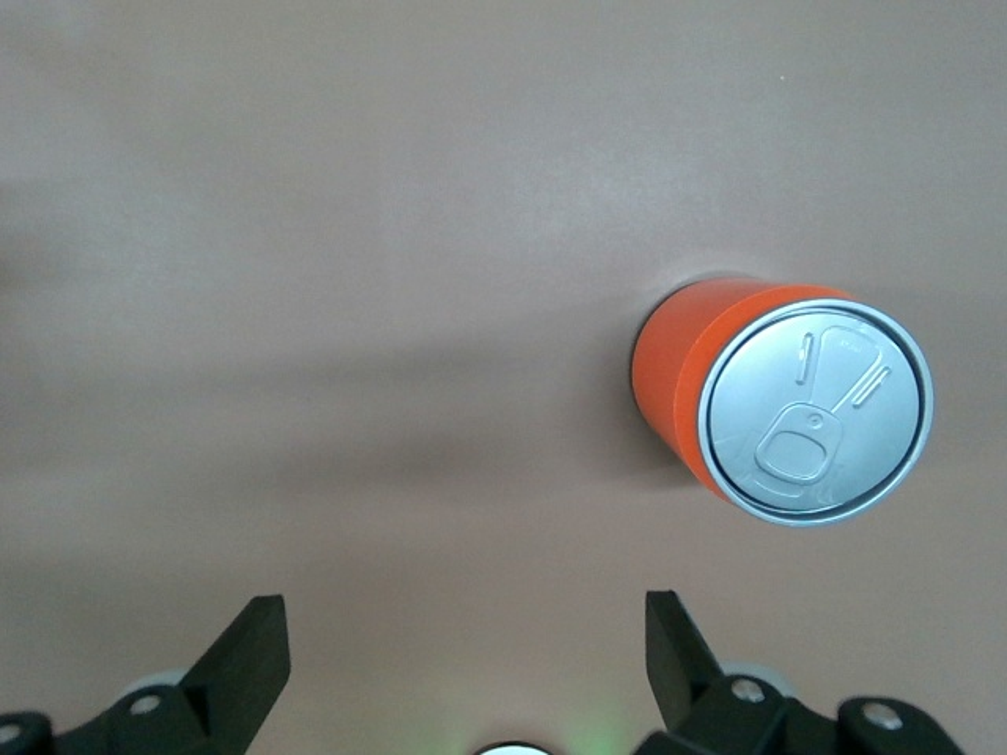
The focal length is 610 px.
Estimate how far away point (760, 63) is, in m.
0.565
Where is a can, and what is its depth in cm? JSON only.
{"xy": [789, 392], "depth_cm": 42.3}
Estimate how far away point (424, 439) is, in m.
0.646
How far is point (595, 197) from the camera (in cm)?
59.2
